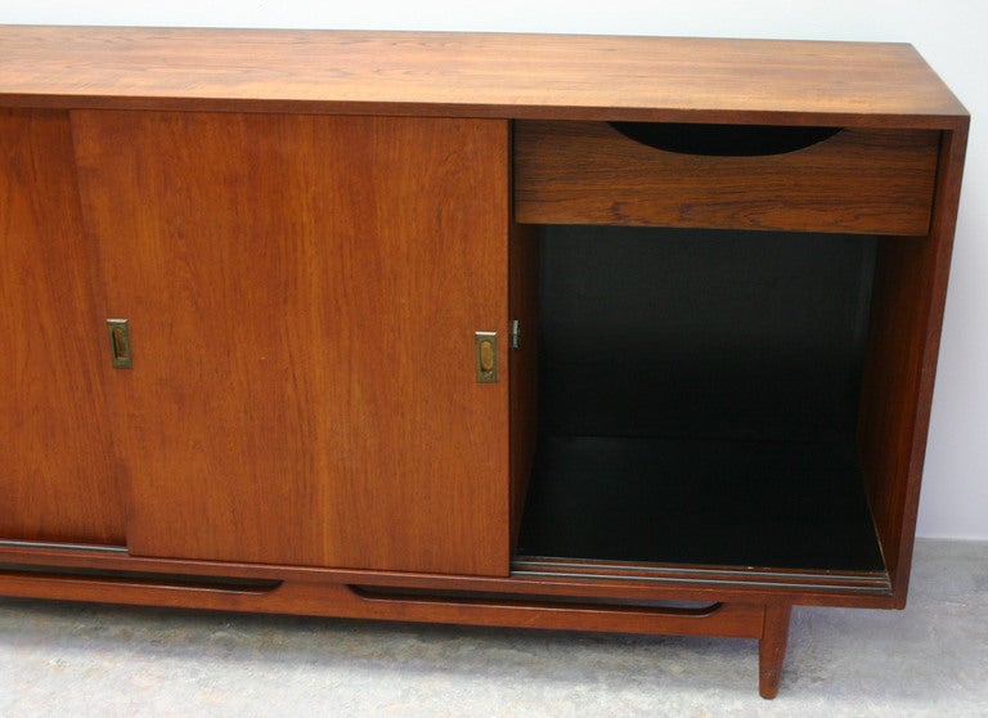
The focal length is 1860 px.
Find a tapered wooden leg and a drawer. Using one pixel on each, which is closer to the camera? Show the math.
Tapered wooden leg: pixel (772, 649), depth: about 233.4 cm
Drawer: pixel (726, 179), depth: about 211.4 cm
Depths: 211.4 < 233.4
Answer: drawer
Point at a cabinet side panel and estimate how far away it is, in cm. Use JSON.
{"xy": [906, 366], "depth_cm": 221.3}
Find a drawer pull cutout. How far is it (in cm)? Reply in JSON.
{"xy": [723, 138], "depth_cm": 223.2}
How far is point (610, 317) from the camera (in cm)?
265.6
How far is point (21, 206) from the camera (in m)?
2.219
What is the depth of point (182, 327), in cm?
222.4
